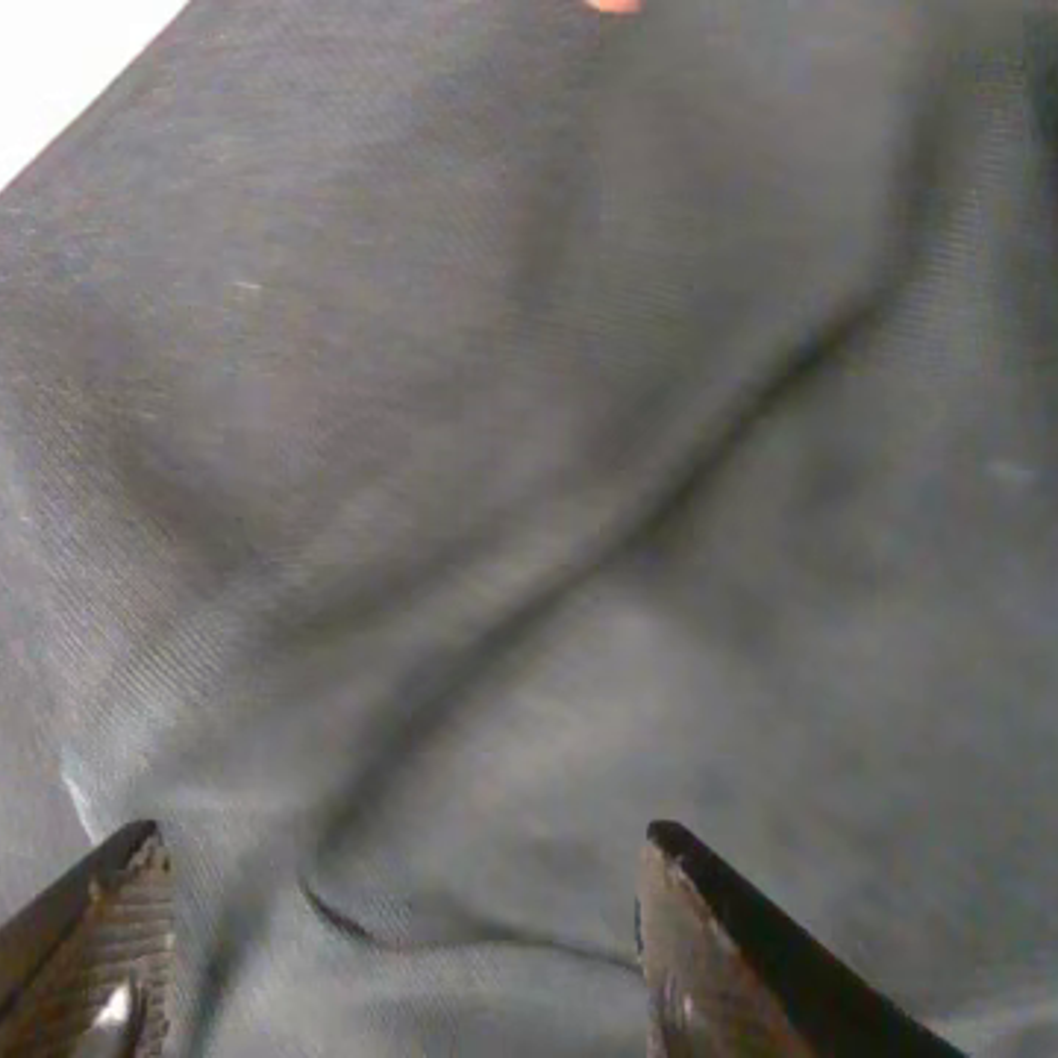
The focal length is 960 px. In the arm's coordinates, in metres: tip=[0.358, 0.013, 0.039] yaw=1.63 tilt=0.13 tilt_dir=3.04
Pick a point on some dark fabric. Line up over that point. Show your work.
Dark fabric: at (598, 424)
Spot straight below the gripper: (399, 646)
Offset right in the image: about 0.028 m
Offset up in the image: about 0.033 m
Image right, in the arm's axes = (cos(yaw), sin(yaw)) = (cos(1.63), sin(1.63)) = (-0.059, 0.998)
Image up, in the arm's axes = (-sin(yaw), cos(yaw)) = (-0.998, -0.059)
Move = offset right * image right + offset up * image up = 0.028 * (-0.059, 0.998) + 0.033 * (-0.998, -0.059) = (-0.035, 0.026) m
Target = tip + move = (0.358, 0.013) + (-0.035, 0.026) = (0.323, 0.039) m
Length of the move = sqrt((-0.035)^2 + 0.026^2) = 0.044 m
Already lined up (within 0.02 m)? 0.044 >= 0.02, so no
